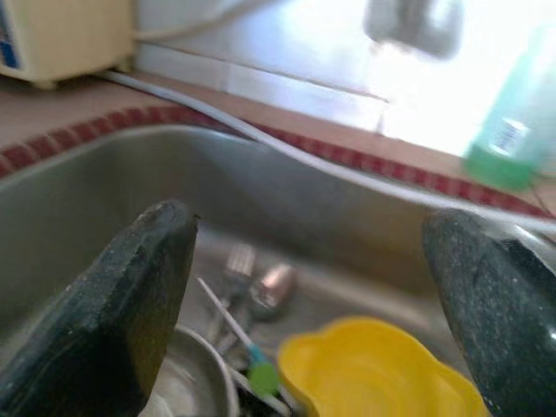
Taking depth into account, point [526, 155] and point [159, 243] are 13 inches apart.
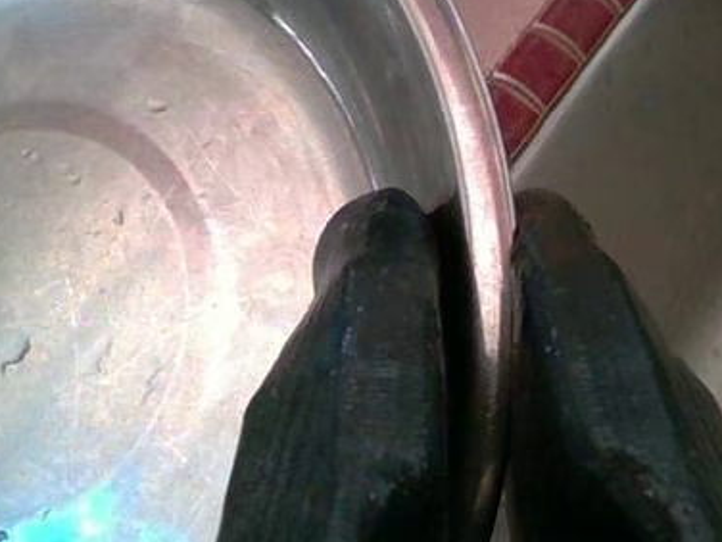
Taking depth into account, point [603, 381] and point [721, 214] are 9 inches apart.
